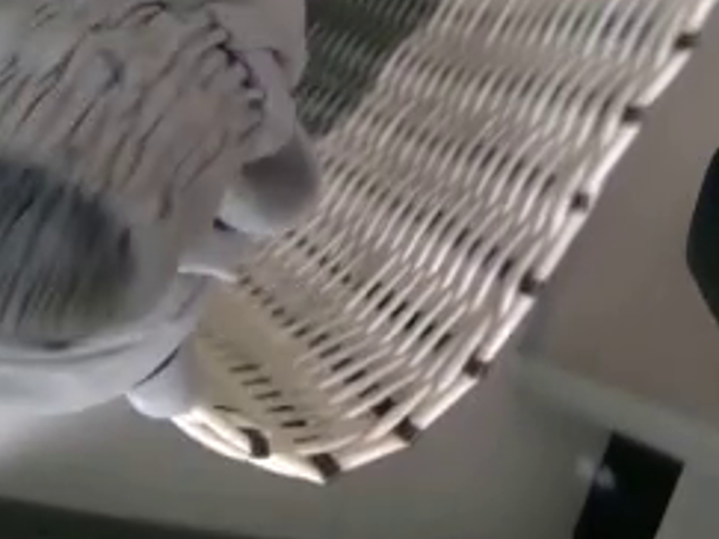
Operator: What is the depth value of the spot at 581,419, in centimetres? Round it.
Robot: I'd say 110cm.
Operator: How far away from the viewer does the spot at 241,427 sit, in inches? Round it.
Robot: Roughly 12in from the viewpoint.
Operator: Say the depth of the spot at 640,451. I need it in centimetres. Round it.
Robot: Depth: 100cm.
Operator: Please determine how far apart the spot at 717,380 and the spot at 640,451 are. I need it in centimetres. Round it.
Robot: Roughly 13cm in a straight line.
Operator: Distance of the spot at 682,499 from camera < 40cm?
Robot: No.
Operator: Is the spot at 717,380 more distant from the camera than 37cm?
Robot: Yes.
